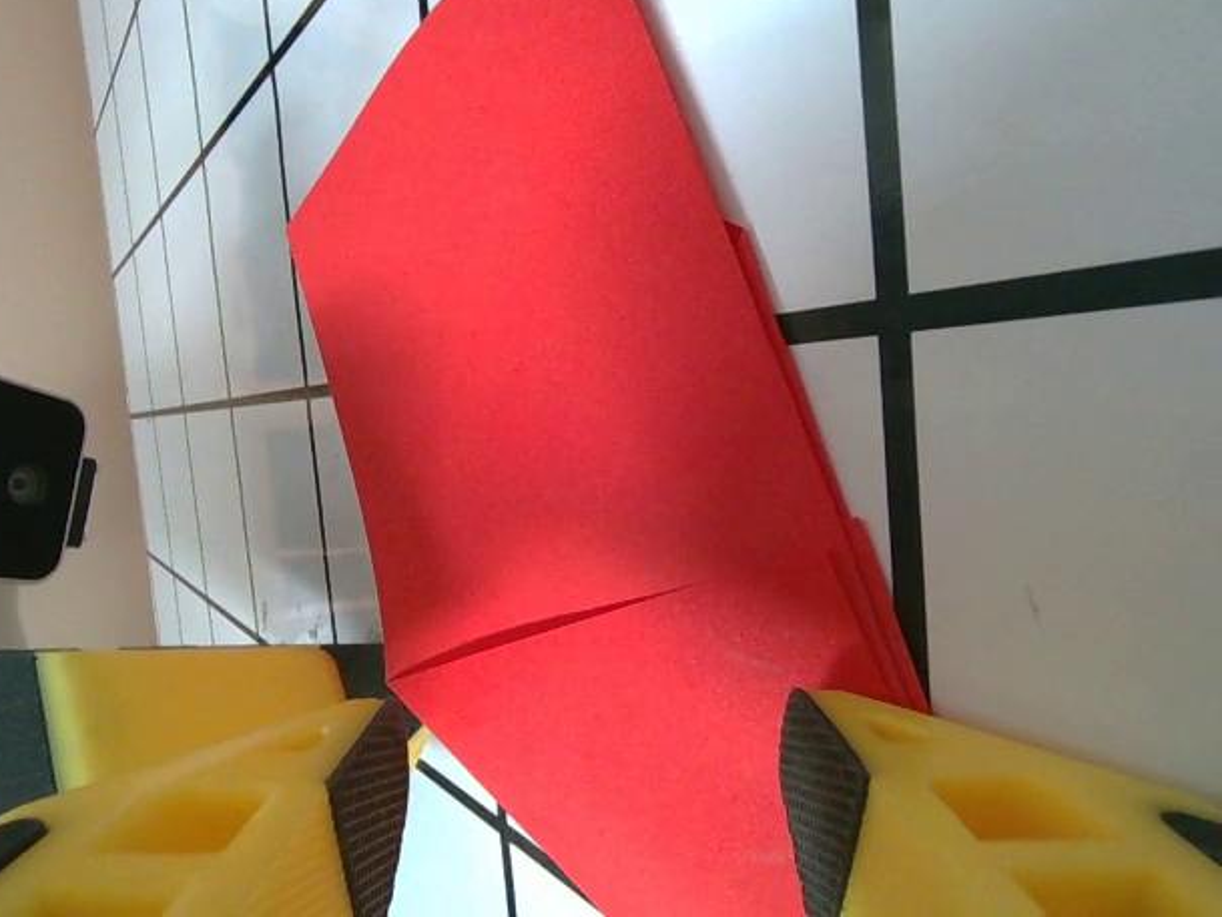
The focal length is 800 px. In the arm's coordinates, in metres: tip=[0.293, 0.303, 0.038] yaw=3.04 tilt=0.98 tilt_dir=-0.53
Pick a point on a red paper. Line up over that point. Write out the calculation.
Red paper: pixel (604, 506)
Spot straight below the gripper: (736, 685)
Gap right in the picture ≈ -0.024 m
Gap up in the picture ≈ 0.022 m
Picture right, in the arm's axes = (cos(yaw), sin(yaw)) = (cos(3.04), sin(3.04)) = (-0.995, 0.101)
Picture up, in the arm's axes = (-sin(yaw), cos(yaw)) = (-0.101, -0.995)
Move = gap right * picture right + gap up * picture up = -0.024 * (-0.995, 0.101) + 0.022 * (-0.101, -0.995) = (0.022, -0.024) m
New position = tip + move = (0.293, 0.303) + (0.022, -0.024) = (0.315, 0.279) m
Distance to move = sqrt(0.022^2 + (-0.024)^2) = 0.033 m
Lined up to begin with (within 0.02 m)? 0.033 >= 0.02, so no
